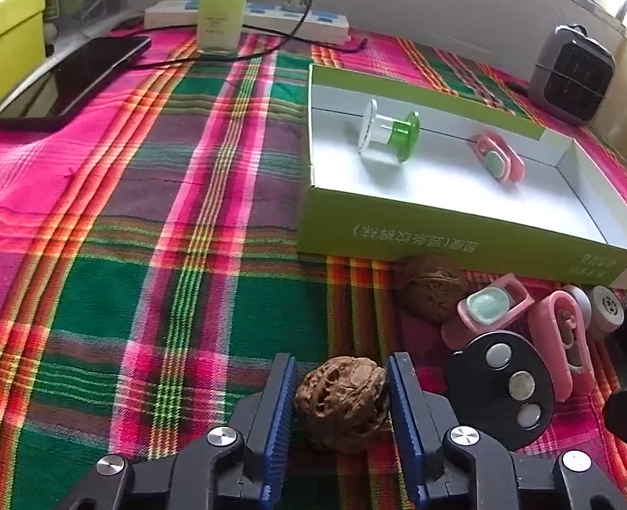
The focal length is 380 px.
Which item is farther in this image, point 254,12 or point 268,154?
point 254,12

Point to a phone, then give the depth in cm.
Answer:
(79, 80), 23.7 cm

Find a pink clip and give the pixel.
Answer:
[500,157]

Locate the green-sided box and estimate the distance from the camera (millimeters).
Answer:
[463,245], 163 millimeters

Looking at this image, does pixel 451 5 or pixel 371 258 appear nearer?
pixel 371 258

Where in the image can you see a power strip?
[250, 19]

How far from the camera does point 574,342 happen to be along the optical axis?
138mm

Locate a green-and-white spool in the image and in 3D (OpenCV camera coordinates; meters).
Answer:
(390, 136), at (0.046, -0.072, 0.218)

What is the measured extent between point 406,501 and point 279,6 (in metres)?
0.523

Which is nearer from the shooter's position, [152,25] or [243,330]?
[243,330]

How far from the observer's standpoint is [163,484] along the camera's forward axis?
0.065 meters

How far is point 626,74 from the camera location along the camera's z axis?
524mm

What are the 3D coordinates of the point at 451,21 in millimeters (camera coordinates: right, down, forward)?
(235, -420, 544)

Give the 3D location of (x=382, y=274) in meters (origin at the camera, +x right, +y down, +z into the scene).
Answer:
(0.031, 0.009, 0.167)

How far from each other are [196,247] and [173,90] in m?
0.168

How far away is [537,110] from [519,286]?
40.6cm

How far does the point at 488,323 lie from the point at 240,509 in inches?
4.33

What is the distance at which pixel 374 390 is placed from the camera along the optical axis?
102mm

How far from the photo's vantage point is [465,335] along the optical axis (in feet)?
0.451

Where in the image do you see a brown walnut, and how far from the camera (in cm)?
(343,411), 9.9 cm

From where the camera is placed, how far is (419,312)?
14.6 cm

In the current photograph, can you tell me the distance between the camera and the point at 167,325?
0.440 feet

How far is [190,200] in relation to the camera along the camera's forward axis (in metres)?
0.181
